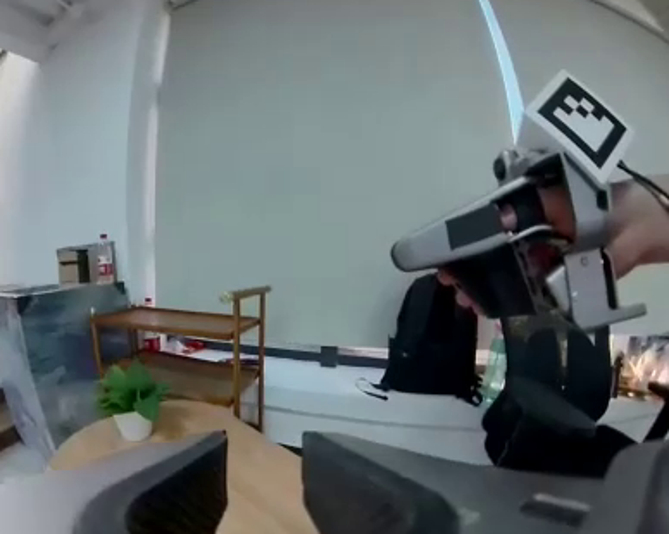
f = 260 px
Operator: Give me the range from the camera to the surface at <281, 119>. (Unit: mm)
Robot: 1140 mm
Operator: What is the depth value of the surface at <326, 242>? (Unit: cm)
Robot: 114.8 cm
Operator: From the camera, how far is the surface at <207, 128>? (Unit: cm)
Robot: 115.5 cm
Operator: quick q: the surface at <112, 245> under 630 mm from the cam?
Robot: no
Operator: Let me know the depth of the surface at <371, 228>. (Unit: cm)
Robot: 113.9 cm
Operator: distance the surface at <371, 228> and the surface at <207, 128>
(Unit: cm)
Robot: 93.9 cm
